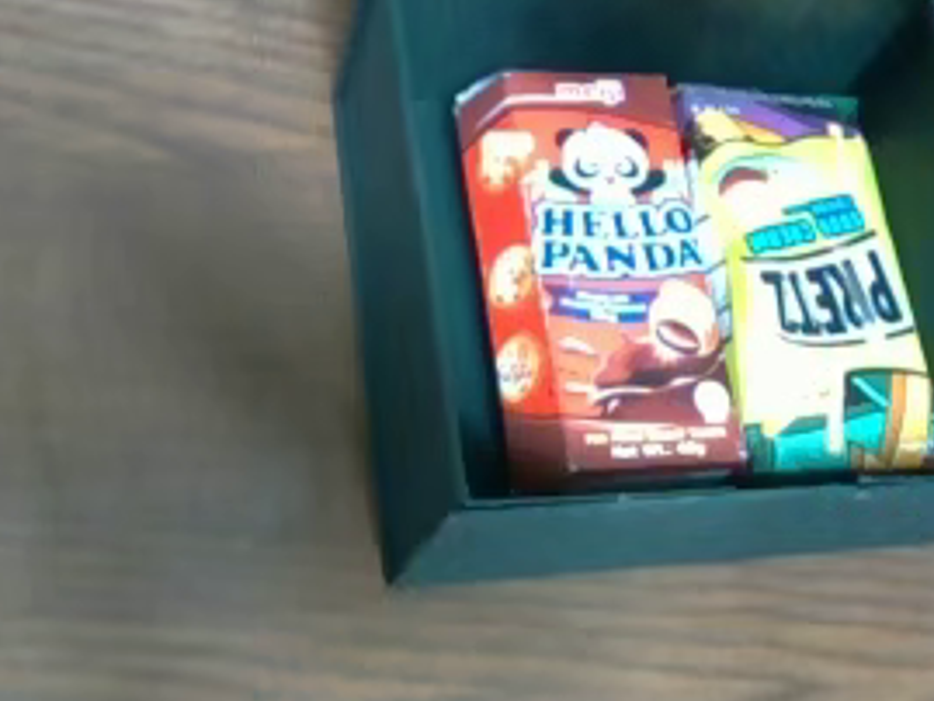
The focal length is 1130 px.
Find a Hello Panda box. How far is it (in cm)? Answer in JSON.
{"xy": [602, 282], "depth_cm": 35.0}
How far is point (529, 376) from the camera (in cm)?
34.4
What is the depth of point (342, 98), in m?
0.387
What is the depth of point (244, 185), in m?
0.383
